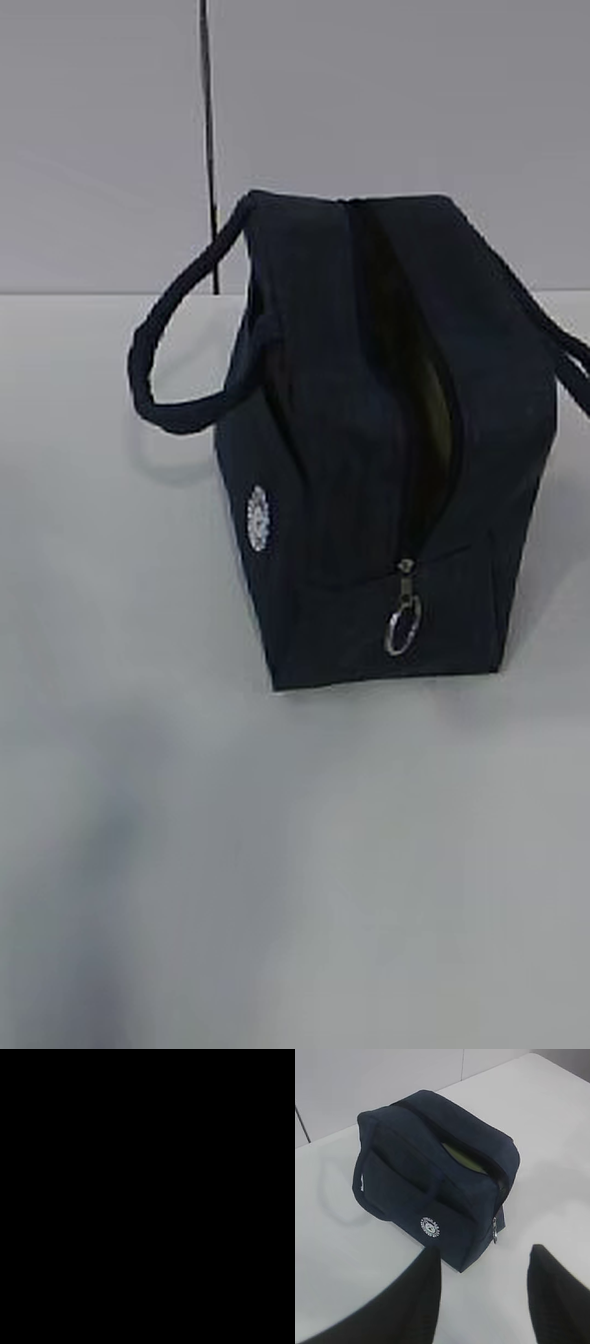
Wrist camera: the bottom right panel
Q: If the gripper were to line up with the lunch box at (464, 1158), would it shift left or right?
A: Left.
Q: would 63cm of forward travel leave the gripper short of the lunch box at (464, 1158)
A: No.
